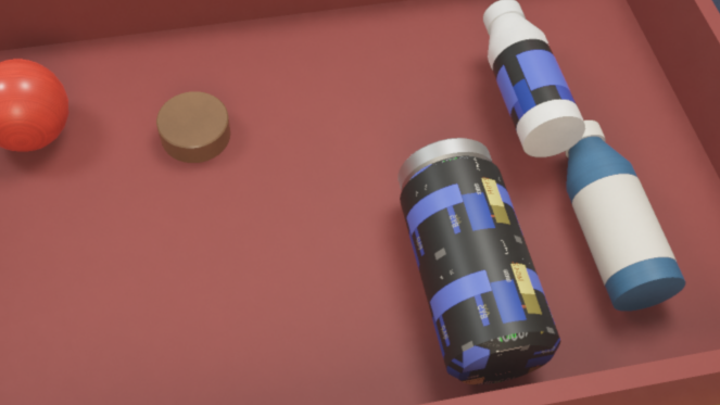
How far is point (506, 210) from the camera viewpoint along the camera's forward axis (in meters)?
0.527

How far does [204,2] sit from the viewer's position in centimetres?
66.7

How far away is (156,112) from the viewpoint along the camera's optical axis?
63.7cm

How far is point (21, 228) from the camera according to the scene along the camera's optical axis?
0.575 metres

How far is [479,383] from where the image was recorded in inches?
20.42

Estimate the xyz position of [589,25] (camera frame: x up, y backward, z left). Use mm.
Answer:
(151, -707, -196)

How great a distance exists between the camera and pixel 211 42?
67.8 centimetres

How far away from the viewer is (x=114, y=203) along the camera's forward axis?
590mm

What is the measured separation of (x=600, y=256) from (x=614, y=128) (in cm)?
13.9

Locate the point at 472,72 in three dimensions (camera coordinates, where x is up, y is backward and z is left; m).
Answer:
(0.106, -0.673, -0.092)

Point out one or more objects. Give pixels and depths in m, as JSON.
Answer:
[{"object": "jar", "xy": [475, 264], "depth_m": 0.497}, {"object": "bottle", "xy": [620, 225], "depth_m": 0.546}, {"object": "cylinder", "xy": [193, 127], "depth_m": 0.604}]

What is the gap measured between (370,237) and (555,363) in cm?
15.3

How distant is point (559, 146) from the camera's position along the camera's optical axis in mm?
593
